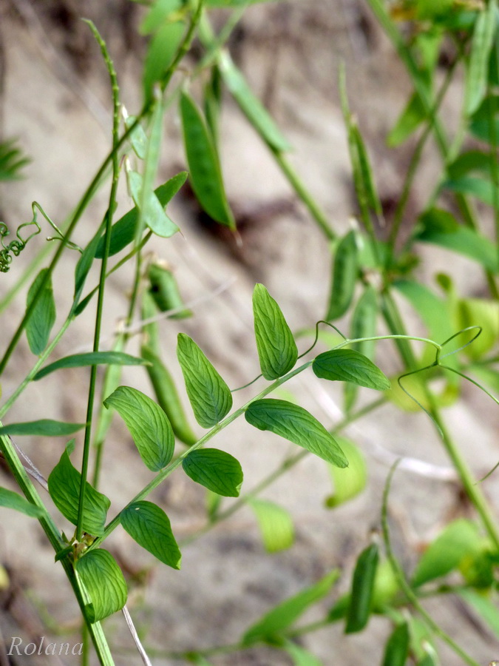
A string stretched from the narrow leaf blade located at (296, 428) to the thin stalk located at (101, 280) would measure six centimetres.
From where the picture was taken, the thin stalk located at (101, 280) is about twenty-two centimetres away.
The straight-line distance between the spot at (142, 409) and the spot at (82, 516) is three centimetres.
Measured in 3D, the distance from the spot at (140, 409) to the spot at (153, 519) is three centimetres.
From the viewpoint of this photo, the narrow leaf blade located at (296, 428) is twenty-three centimetres away.
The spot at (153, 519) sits twenty-three centimetres from the camera.
